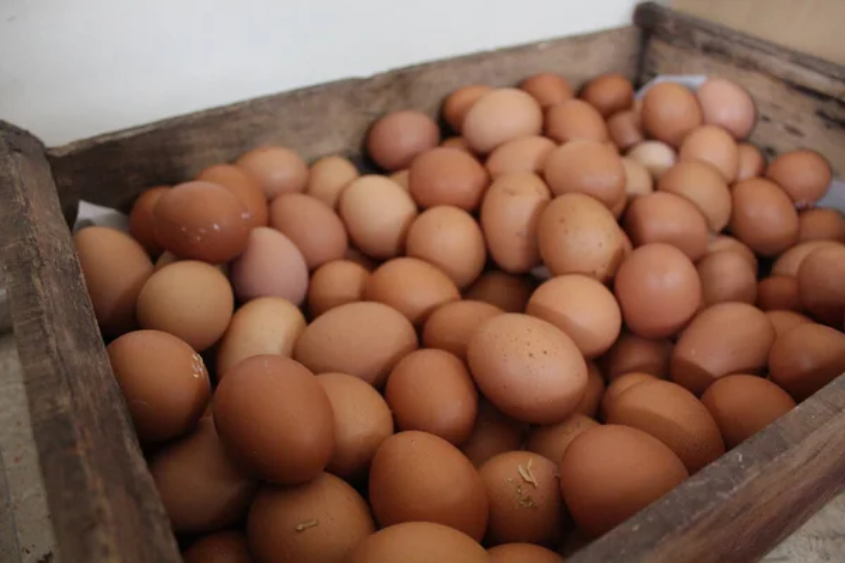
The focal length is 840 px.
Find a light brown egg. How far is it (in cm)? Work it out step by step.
Pixel: (616, 476)
Edge pixels: (564, 498), (672, 452)
Apparent size = sqrt((672 - 564)^2 + (498 - 452)^2) = 117 px
True size ≈ 4.6 cm
Distance = focal length * true size / apparent size = 840 * 4.6 / 117 = 33.0 cm
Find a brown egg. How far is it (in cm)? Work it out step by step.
Pixel: (265, 422)
Edge pixels: (235, 365), (316, 476)
Apparent size = sqrt((316 - 235)^2 + (476 - 365)^2) = 137 px
True size ≈ 5.3 cm
Distance = focal length * true size / apparent size = 840 * 5.3 / 137 = 32.5 cm
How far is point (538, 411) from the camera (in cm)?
38.0
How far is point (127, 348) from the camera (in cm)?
34.7
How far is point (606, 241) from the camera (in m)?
0.444
